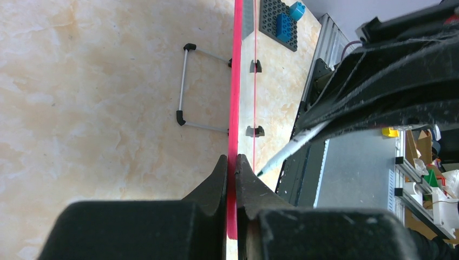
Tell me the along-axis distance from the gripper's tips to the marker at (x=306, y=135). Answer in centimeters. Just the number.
4.4
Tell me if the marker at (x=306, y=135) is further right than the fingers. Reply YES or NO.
YES
